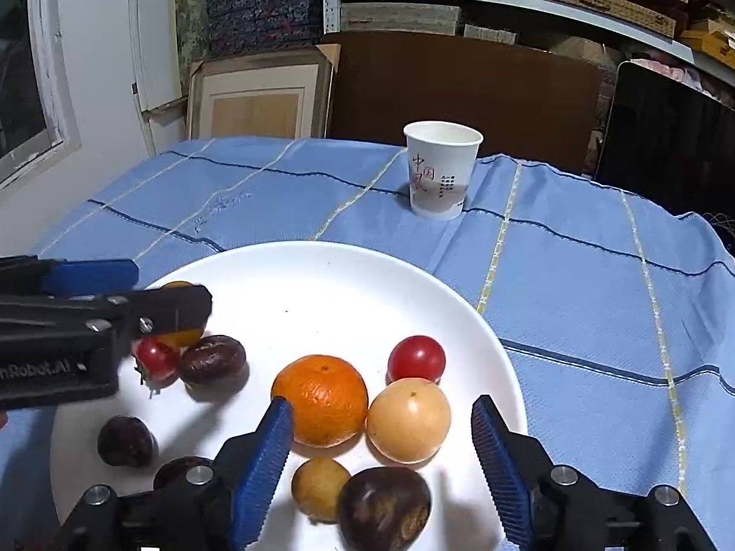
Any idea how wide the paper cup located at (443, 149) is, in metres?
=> ~0.06 m
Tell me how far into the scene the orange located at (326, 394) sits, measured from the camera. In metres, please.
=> ~0.16 m
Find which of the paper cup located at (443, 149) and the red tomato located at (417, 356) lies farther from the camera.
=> The paper cup
